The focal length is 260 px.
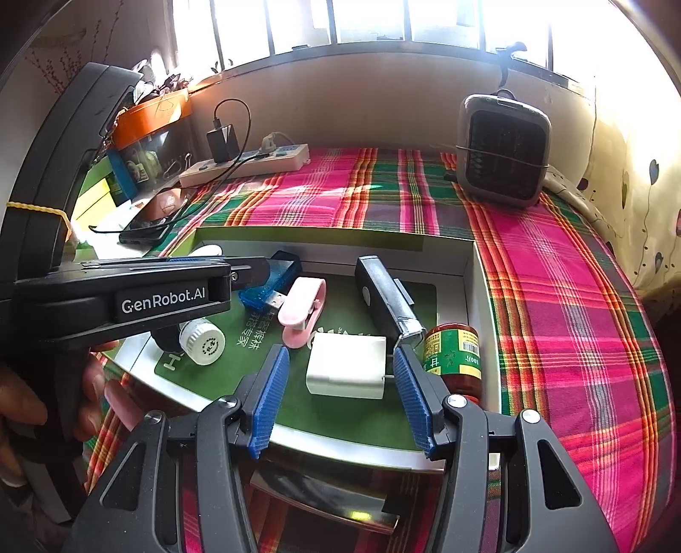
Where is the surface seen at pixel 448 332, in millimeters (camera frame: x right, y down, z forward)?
(56, 24, 124)

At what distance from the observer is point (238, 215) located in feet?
0.944

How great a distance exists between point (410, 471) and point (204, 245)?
0.249 m

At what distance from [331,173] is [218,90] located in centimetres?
41.2

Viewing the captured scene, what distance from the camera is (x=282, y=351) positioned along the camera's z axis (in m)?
0.111

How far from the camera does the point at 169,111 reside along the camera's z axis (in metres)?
0.406

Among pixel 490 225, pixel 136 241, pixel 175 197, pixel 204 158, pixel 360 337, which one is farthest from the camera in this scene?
pixel 204 158

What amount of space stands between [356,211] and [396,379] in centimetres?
20.4

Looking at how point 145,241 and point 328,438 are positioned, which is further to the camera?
point 145,241

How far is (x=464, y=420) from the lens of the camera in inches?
2.56

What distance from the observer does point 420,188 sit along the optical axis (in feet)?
1.021

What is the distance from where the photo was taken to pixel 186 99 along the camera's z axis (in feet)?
1.442

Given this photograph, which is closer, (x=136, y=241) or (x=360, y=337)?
(x=360, y=337)

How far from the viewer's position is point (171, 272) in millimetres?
70

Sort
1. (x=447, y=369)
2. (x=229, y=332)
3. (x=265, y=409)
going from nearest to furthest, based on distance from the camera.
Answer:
(x=265, y=409) < (x=447, y=369) < (x=229, y=332)

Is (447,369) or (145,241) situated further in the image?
(145,241)

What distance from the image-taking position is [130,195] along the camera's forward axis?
47.2cm

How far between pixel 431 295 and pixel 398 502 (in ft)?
0.453

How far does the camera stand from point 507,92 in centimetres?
21.8

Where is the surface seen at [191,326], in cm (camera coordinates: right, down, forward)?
(-9.3, 2.6, 14.5)

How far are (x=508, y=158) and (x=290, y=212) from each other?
263mm

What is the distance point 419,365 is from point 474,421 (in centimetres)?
3.6

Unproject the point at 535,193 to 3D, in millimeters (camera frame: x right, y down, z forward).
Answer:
(239, -112, 238)
